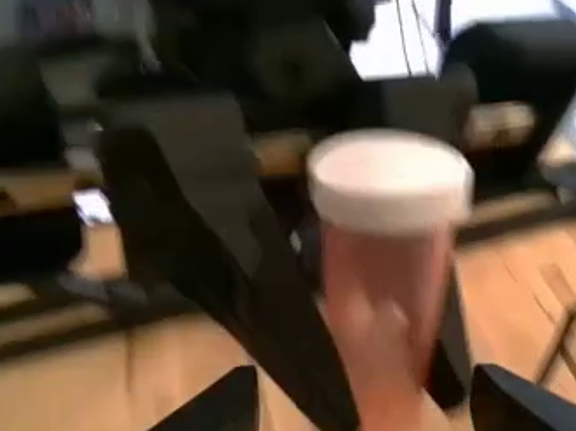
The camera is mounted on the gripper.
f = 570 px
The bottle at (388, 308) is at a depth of 10 cm.
